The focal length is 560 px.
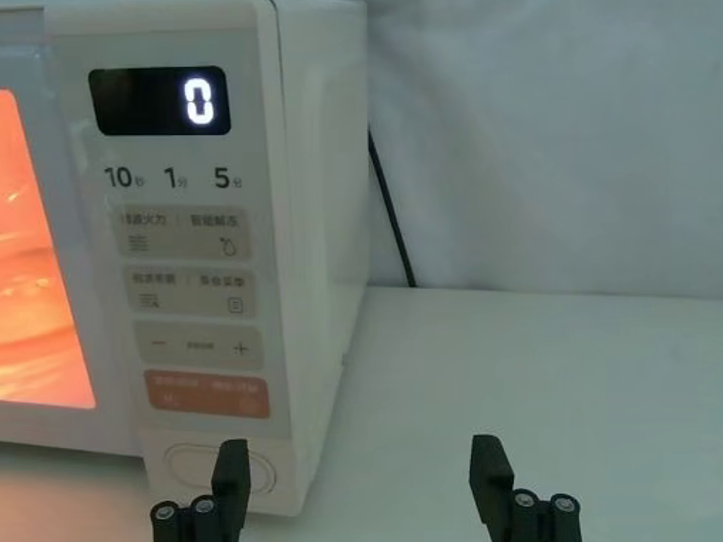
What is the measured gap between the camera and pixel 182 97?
0.645 feet

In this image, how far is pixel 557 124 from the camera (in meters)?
0.461

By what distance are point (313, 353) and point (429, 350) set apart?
7.16 inches

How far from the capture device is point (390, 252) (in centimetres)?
54.0

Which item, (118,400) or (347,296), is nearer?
(118,400)

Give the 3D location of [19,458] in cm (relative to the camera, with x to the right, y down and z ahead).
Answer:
(-21.5, 11.8, 33.8)

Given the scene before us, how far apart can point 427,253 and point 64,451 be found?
34.1cm

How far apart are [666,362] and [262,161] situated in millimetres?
363

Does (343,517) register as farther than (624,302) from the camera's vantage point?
No

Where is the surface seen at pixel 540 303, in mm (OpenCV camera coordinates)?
(159, 29, 509)

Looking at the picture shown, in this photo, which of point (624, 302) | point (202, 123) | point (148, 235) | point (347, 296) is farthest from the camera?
point (624, 302)

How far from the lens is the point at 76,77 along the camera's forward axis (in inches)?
7.79

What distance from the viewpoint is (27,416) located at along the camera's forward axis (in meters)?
0.302

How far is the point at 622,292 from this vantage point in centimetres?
51.8

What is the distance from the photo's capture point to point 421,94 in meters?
0.467

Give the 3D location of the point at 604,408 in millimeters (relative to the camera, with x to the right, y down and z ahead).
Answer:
(162, 92, 381)

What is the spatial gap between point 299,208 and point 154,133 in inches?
2.61

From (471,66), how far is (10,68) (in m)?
0.343

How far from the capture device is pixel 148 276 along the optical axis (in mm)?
230

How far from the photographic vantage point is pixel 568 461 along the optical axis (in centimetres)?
34.0

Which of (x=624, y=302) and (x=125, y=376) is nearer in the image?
(x=125, y=376)

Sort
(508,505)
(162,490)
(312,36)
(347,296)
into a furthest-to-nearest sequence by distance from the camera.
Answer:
(347,296)
(162,490)
(312,36)
(508,505)

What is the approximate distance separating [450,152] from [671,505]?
0.303 metres
